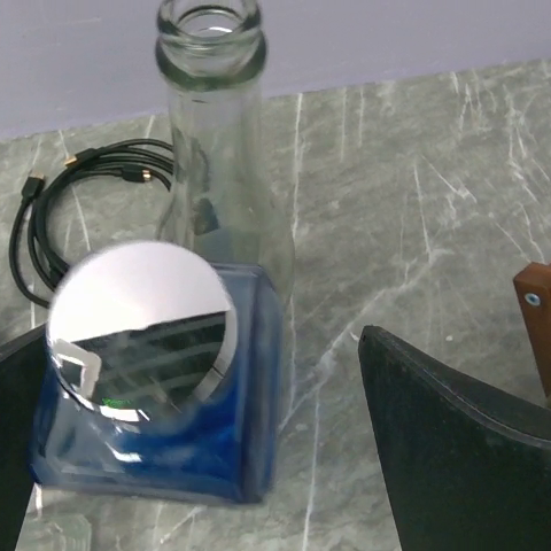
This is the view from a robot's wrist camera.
[request] With the wine rack at (543, 323) as the reference, is the blue bottle at (194, 426) to its left or right in the image?
[reply] Left
[request] Can you tell whether the blue bottle at (194, 426) is farther from the camera or closer to it than the wine rack at (543, 323)?
[reply] Closer
